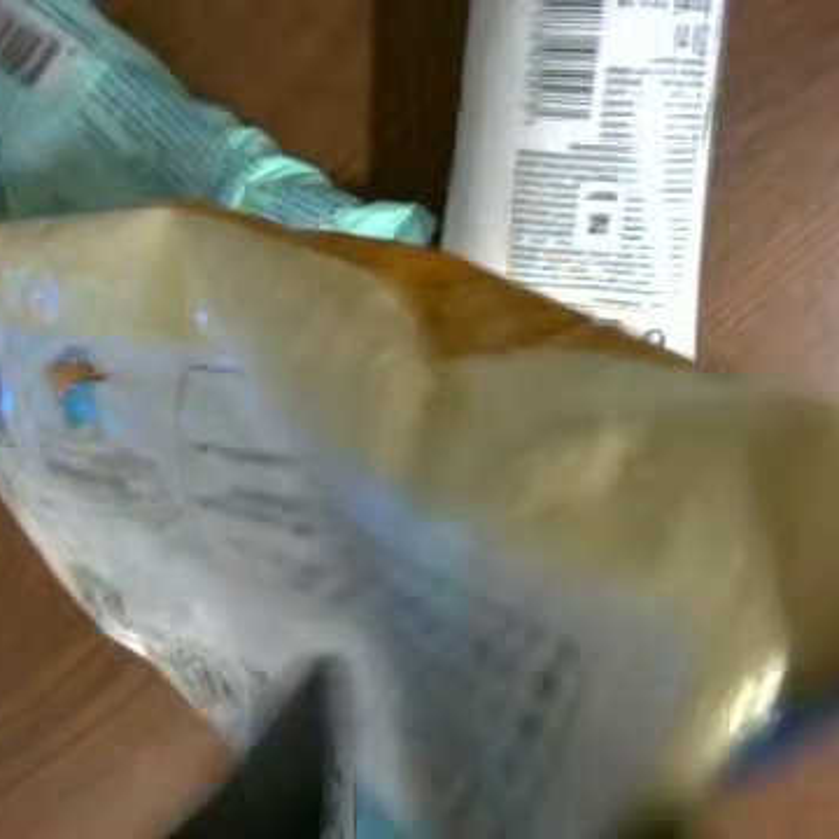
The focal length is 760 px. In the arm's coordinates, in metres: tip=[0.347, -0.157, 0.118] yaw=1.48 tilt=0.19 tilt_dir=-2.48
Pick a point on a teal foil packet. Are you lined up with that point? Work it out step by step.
Teal foil packet: pixel (106, 140)
Spot straight below the gripper: (484, 416)
Offset right in the image ≈ -0.091 m
Offset up in the image ≈ 0.072 m
Image right, in the arm's axes = (cos(yaw), sin(yaw)) = (cos(1.48), sin(1.48)) = (0.091, 0.996)
Image up, in the arm's axes = (-sin(yaw), cos(yaw)) = (-0.996, 0.091)
Move = offset right × image right + offset up × image up = -0.091 × (0.091, 0.996) + 0.072 × (-0.996, 0.091) = (-0.080, -0.084) m
New position = tip + move = (0.347, -0.157) + (-0.080, -0.084) = (0.267, -0.241) m
Length of the move = √((-0.080)² + (-0.084)²) = 0.116 m
Lined up (within 0.02 m)? 0.116 ≥ 0.02, so no
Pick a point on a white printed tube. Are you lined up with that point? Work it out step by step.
White printed tube: pixel (583, 140)
Spot straight below the gripper: (484, 416)
Offset right in the image ≈ 0.021 m
Offset up in the image ≈ 0.070 m
Image right, in the arm's axes = (cos(yaw), sin(yaw)) = (cos(1.48), sin(1.48)) = (0.091, 0.996)
Image up, in the arm's axes = (-sin(yaw), cos(yaw)) = (-0.996, 0.091)
Move = offset right × image right + offset up × image up = 0.021 × (0.091, 0.996) + 0.070 × (-0.996, 0.091) = (-0.068, 0.027) m
New position = tip + move = (0.347, -0.157) + (-0.068, 0.027) = (0.279, -0.130) m
Length of the move = √((-0.068)² + 0.027²) = 0.073 m
Lined up (within 0.02 m)? 0.073 ≥ 0.02, so no
